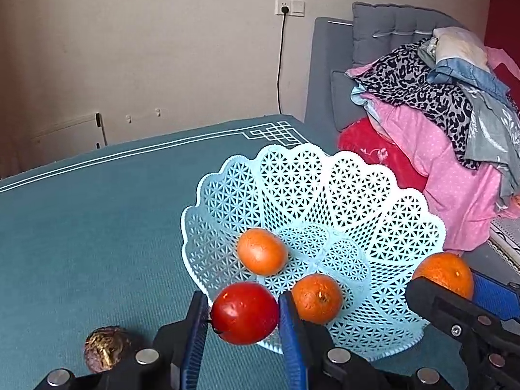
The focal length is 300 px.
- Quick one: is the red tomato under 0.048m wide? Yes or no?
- Yes.
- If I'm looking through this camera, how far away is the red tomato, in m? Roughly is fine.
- Roughly 0.11m.
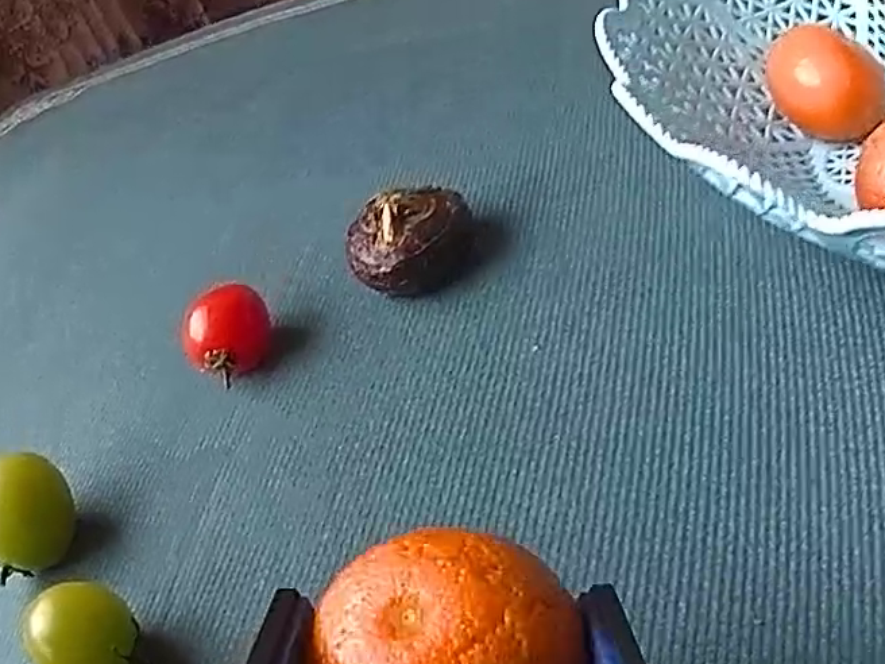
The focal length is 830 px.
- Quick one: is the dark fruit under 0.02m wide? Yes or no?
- No.
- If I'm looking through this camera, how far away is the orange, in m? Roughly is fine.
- Roughly 0.10m.
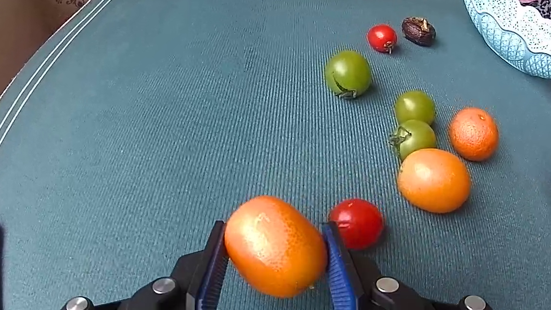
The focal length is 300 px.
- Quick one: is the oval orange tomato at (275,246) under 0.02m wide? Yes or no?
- No.
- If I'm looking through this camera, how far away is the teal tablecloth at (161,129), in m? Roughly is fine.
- Roughly 0.20m.
